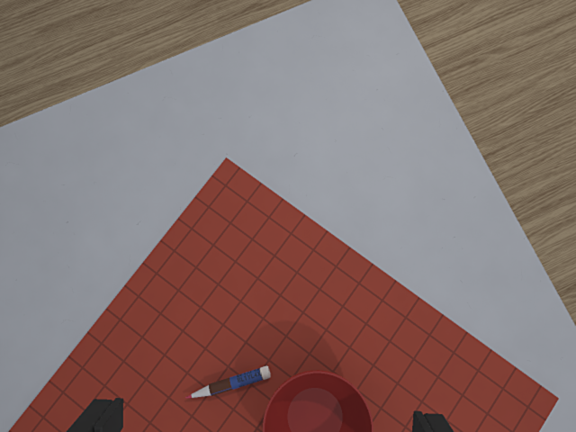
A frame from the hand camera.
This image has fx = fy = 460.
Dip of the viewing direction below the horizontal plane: 80°
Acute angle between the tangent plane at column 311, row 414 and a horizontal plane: 0°
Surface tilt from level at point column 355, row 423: 52°
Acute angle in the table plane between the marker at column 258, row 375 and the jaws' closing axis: 19°
